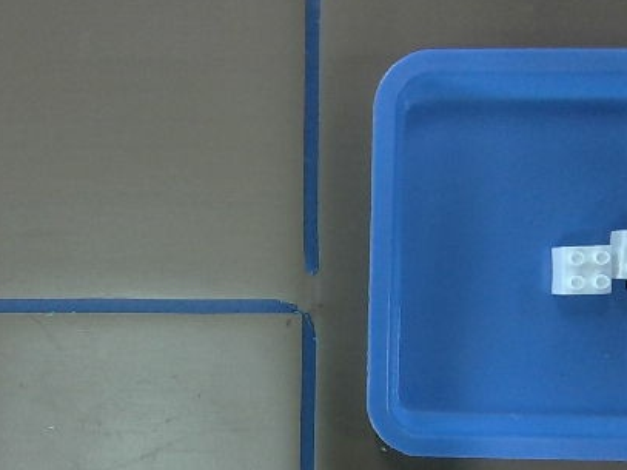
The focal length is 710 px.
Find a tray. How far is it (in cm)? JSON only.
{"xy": [484, 171], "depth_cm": 49.3}
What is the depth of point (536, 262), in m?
0.496
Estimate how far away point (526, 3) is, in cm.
48.4
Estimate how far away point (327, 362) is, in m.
0.511
